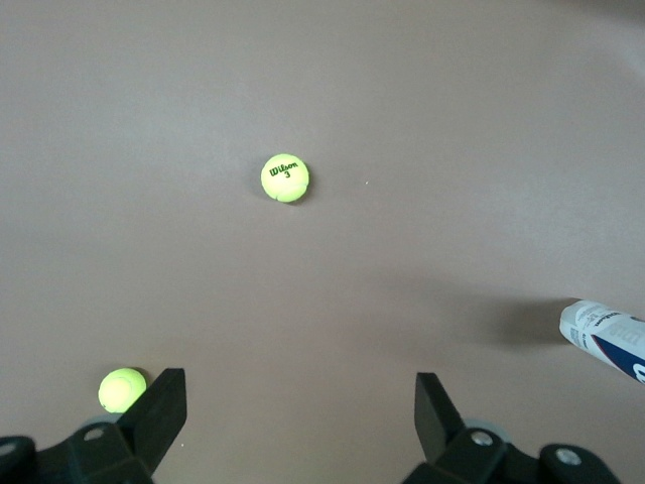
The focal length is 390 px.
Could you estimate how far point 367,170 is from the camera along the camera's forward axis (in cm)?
60.3

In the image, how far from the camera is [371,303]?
2.044 ft

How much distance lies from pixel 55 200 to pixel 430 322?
0.628m

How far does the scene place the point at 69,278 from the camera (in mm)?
627

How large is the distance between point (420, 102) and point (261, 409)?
552 millimetres

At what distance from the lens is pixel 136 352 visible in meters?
0.638

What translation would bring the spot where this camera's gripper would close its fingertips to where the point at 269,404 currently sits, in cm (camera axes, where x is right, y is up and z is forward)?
(-8.2, -19.9, 47.8)

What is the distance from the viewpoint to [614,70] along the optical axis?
0.582m

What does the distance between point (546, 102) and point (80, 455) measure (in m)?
0.686

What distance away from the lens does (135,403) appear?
12.4cm

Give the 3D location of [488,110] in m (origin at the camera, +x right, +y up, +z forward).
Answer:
(0.247, 0.207, 0.591)

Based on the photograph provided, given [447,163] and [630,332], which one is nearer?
[630,332]

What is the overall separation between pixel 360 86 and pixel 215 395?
0.545m

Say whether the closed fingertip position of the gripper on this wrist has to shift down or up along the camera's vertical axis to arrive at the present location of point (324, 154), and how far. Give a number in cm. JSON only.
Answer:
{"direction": "up", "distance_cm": 20.3}

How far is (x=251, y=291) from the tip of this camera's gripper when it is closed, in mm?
473

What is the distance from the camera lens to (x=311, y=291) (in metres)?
0.623

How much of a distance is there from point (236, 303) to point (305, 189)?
0.213 meters

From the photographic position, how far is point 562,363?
62.8 cm

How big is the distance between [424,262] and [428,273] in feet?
0.062

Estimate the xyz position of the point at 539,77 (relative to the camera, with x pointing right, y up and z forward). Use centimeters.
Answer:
(32.3, 25.5, 58.5)

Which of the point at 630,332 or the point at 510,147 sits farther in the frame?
the point at 510,147

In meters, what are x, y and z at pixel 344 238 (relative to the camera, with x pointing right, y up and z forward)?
(0.029, 0.012, 0.614)

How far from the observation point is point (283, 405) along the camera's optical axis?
2.106 feet

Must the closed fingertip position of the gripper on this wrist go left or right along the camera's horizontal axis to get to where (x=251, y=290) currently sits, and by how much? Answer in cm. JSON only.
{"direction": "left", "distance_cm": 10.8}
